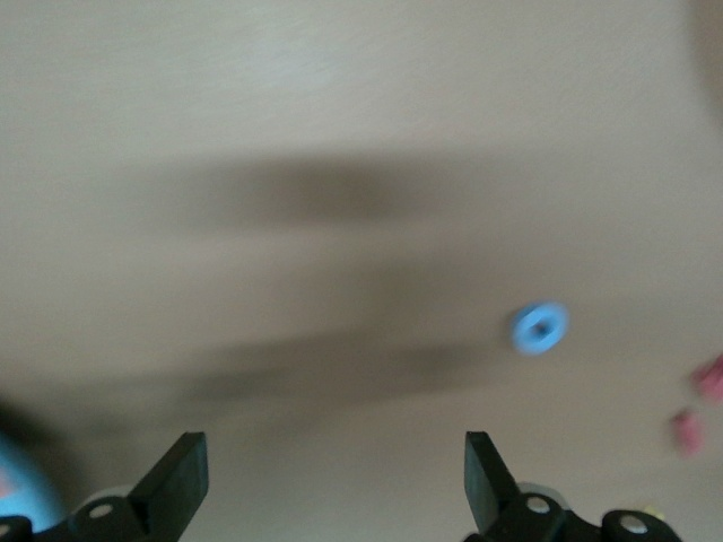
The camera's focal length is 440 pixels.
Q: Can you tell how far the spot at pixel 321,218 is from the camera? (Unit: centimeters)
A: 20.1
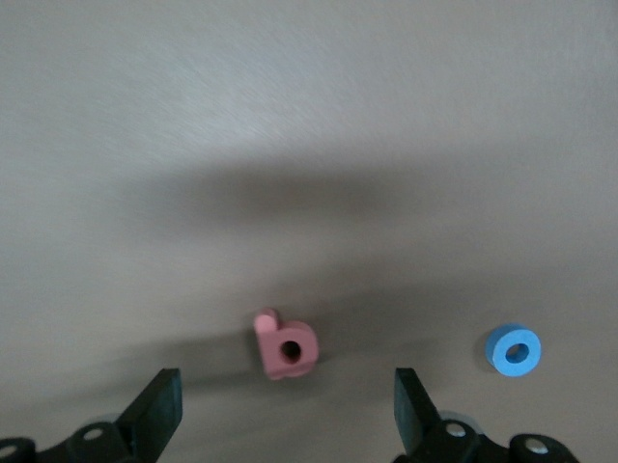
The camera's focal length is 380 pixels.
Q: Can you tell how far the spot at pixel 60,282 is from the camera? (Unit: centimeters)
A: 16.1
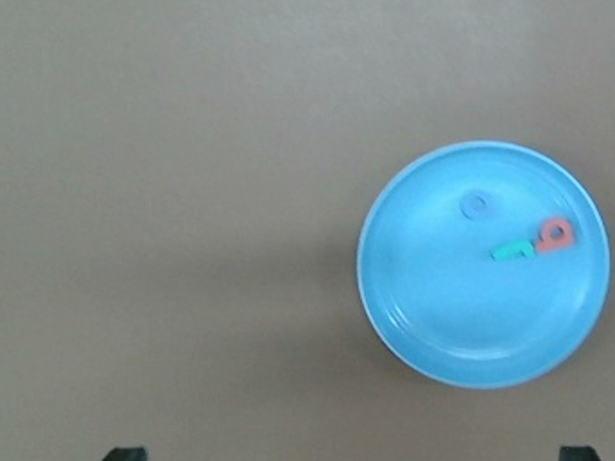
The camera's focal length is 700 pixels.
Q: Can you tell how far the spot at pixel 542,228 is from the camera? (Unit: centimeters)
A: 53.4
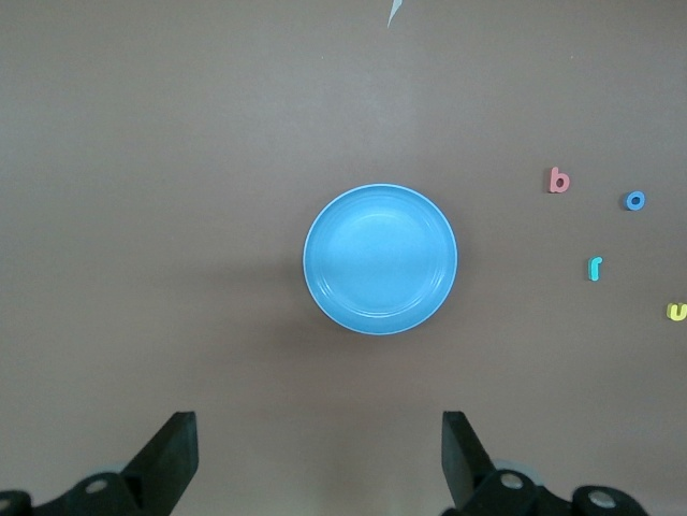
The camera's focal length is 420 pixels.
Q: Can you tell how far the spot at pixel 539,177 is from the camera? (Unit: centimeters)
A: 54.1
